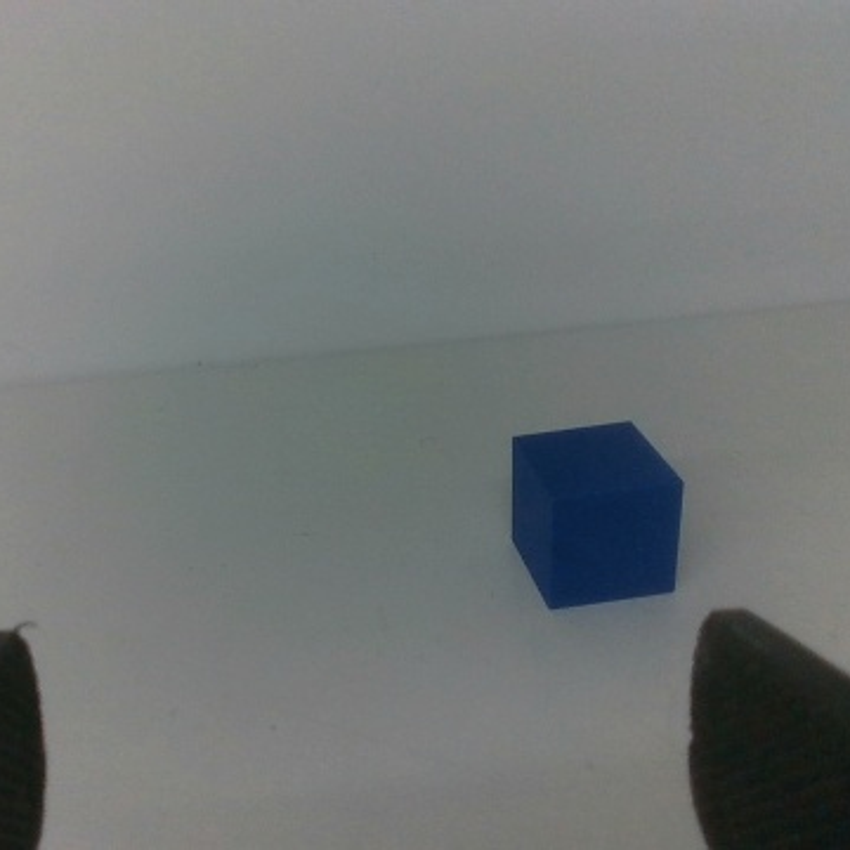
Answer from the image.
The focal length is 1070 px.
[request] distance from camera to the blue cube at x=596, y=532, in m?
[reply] Looks like 0.394m.
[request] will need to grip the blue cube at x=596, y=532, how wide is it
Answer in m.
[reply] Roughly 0.068m.
